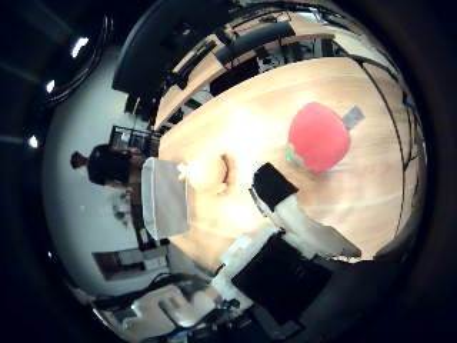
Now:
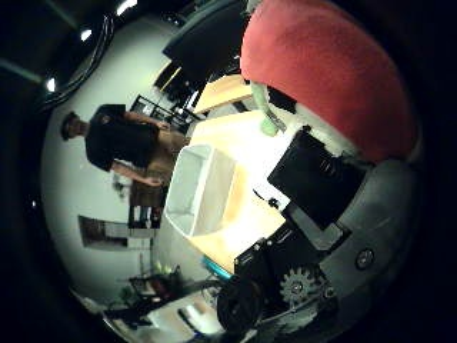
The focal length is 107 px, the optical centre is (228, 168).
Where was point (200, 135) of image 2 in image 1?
[163, 148]
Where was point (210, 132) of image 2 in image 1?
[168, 143]
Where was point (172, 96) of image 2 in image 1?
[145, 116]
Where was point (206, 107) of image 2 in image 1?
[160, 122]
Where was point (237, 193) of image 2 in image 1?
[192, 193]
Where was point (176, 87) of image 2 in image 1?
[146, 107]
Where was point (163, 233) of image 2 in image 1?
[174, 247]
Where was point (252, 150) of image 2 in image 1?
[194, 150]
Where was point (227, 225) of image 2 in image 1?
[192, 224]
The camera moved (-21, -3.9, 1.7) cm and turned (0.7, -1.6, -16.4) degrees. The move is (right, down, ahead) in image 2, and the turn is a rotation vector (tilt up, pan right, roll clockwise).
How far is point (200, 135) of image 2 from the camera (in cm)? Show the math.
Same point in image 1: (163, 148)
Lens distortion: too large to triangulate
Depth by eye ~ 71.7 cm
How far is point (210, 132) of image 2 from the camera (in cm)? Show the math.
Same point in image 1: (168, 143)
Lens distortion: too large to triangulate
Depth by eye ~ 65.5 cm
